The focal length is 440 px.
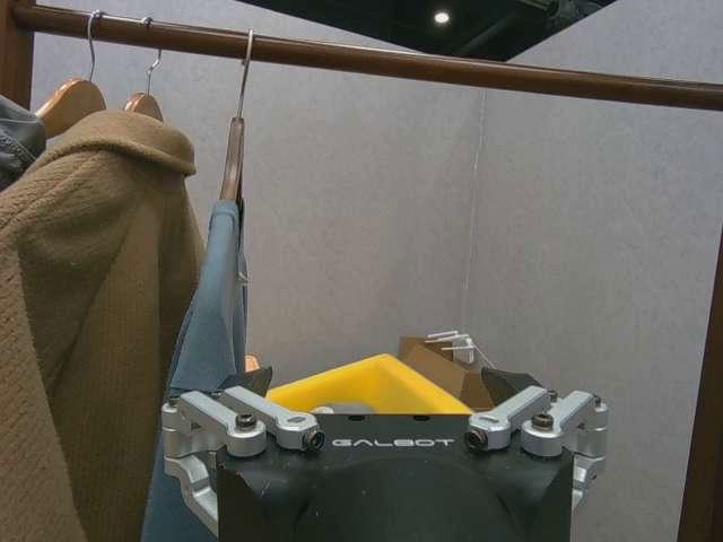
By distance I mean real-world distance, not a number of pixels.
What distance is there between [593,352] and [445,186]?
121.7 cm

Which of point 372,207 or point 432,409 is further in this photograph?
point 372,207

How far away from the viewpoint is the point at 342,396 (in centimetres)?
177.3

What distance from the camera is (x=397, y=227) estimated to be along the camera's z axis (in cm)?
219.4

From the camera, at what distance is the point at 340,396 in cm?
176.9

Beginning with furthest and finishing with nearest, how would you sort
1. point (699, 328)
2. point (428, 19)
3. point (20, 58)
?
1. point (428, 19)
2. point (699, 328)
3. point (20, 58)

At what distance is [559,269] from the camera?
1341 mm

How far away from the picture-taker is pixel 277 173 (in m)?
1.987

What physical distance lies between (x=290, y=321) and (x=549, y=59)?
1454mm

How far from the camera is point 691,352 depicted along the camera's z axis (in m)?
1.066

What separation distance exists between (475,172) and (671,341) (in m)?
1.343

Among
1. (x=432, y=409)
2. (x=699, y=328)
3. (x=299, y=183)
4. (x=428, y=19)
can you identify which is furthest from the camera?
(x=428, y=19)

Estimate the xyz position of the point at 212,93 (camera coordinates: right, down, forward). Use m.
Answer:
(-0.609, -0.771, 1.866)

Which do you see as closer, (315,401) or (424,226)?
(315,401)

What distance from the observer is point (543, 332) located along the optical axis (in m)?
1.361

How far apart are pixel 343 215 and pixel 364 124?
436 millimetres

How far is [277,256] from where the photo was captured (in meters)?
2.025

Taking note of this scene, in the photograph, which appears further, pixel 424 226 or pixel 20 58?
pixel 424 226

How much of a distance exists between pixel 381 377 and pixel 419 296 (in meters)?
0.606

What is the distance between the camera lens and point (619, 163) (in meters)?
1.219

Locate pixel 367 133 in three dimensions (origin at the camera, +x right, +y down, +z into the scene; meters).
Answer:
(0.052, -0.668, 2.096)

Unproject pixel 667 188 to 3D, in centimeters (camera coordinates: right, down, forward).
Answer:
(79.6, -22.3, 112.5)

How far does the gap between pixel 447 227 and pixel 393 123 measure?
0.584m
